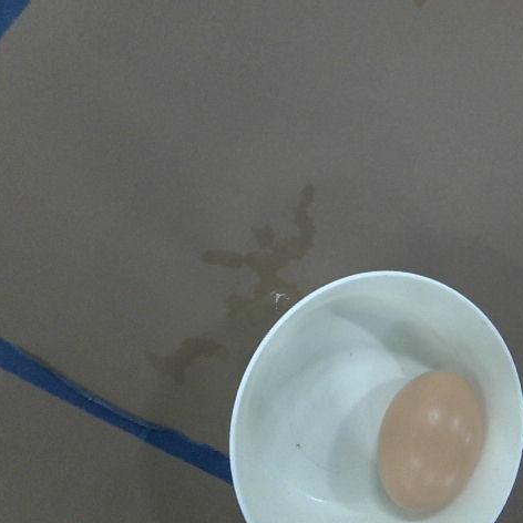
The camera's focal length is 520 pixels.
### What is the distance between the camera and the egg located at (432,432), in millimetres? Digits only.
214

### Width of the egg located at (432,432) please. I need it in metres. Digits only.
0.042

